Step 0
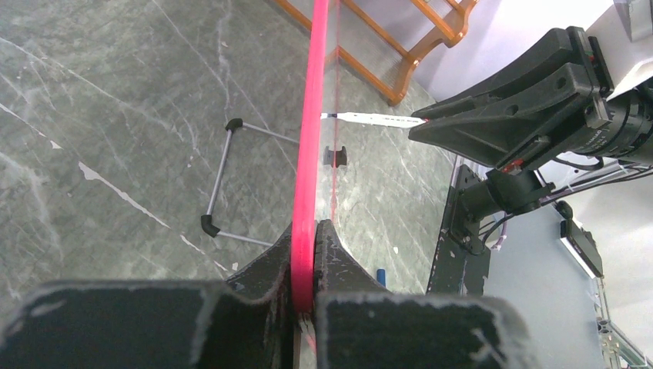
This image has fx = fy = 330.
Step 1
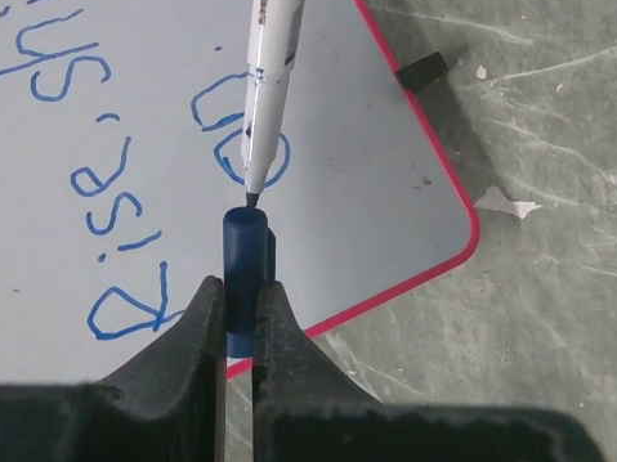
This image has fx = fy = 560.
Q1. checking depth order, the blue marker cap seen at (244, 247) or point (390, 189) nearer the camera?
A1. the blue marker cap seen at (244, 247)

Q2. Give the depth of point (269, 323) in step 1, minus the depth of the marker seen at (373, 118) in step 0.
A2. -6.8 inches

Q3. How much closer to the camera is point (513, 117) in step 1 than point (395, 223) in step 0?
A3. 6.7 inches

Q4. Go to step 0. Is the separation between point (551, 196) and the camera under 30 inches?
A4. yes

